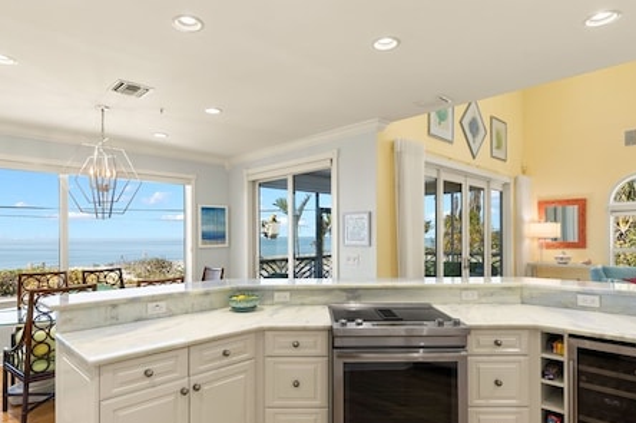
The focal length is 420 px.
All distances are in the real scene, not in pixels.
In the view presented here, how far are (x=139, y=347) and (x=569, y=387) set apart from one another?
2.26 meters

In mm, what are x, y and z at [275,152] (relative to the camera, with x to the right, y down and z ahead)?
(-589, -789, 5851)

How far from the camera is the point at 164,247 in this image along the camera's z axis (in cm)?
603

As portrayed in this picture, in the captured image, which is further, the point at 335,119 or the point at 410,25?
the point at 335,119

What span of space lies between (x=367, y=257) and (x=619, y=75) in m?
6.05

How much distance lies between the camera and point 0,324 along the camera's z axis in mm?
3122

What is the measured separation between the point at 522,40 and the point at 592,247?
6093 millimetres

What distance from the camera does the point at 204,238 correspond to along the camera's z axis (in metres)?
6.28

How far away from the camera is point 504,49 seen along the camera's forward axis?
289 cm

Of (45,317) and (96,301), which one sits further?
(45,317)

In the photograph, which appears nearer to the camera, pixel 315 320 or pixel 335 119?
pixel 315 320

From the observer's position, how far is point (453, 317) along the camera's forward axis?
258 cm

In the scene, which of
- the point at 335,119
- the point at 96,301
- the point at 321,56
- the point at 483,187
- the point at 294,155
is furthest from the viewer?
the point at 483,187

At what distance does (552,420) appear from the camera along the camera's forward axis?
236cm

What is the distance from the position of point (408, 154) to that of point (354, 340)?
2.92 meters

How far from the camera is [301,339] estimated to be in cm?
242

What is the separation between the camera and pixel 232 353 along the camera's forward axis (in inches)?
89.1

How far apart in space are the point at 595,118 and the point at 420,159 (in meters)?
4.70

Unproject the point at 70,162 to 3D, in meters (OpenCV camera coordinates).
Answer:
(-2.94, -0.56, 4.99)

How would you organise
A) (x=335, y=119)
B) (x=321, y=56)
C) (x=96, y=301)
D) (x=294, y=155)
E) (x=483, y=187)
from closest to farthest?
(x=96, y=301), (x=321, y=56), (x=335, y=119), (x=294, y=155), (x=483, y=187)

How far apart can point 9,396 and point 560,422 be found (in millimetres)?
3969

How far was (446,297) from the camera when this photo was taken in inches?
120

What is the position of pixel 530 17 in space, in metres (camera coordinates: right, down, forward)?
(1.19, -1.07, 2.48)
